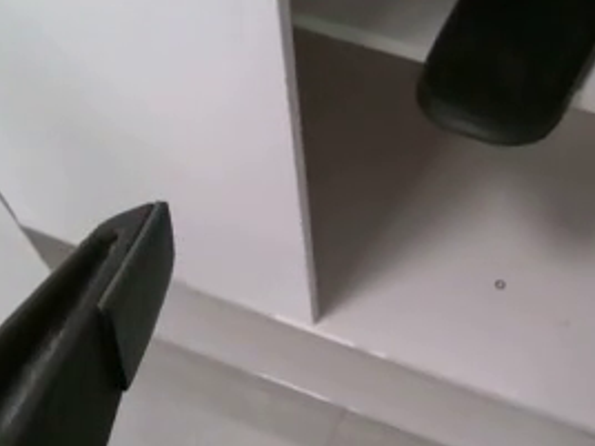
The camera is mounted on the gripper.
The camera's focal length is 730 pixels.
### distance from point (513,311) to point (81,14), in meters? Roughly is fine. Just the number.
0.33

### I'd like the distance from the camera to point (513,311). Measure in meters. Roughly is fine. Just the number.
0.49

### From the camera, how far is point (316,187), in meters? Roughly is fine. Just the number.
0.58

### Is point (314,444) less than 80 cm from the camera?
yes

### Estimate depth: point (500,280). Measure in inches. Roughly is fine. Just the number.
20

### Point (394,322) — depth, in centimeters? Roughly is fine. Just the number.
50

